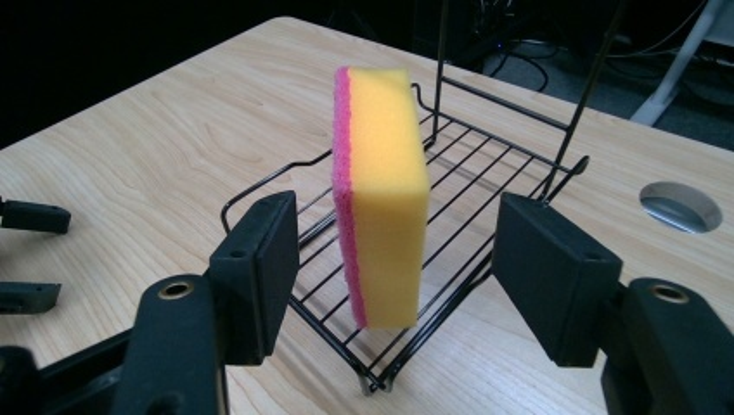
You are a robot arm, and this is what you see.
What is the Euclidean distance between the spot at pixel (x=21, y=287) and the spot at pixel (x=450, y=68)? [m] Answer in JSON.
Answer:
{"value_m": 0.423}
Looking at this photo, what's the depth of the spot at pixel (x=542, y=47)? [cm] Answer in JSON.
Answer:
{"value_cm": 175.6}
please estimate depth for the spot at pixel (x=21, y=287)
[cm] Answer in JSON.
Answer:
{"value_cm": 23.7}
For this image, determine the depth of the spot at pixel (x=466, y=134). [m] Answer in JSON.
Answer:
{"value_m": 0.345}
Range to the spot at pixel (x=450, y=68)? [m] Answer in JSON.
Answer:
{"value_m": 0.426}
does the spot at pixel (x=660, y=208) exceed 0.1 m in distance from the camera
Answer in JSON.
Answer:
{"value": true}
